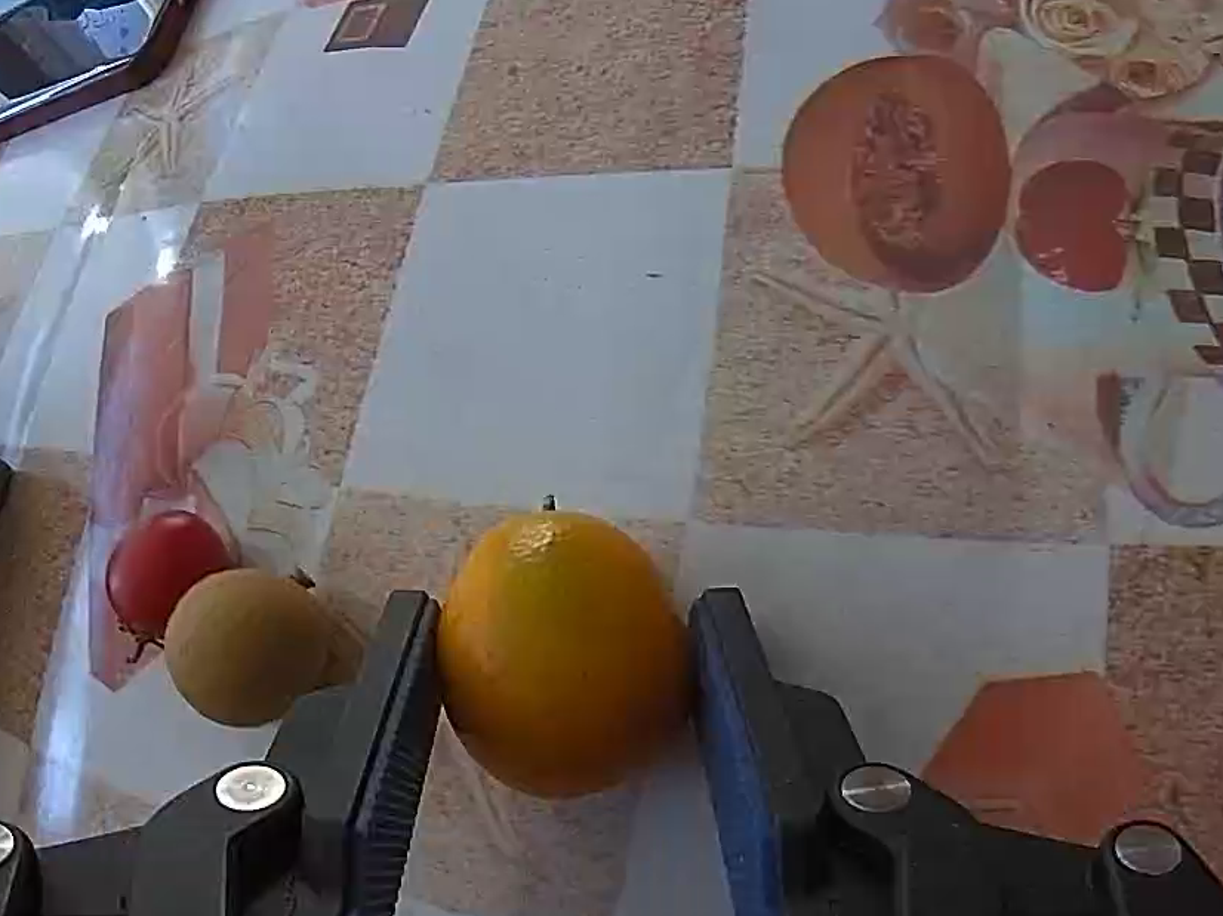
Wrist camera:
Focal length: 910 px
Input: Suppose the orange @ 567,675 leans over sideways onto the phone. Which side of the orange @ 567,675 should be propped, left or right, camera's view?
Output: left
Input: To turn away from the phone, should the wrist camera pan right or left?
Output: right
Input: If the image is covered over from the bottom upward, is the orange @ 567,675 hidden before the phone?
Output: yes
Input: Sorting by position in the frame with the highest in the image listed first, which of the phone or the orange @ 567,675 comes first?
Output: the phone
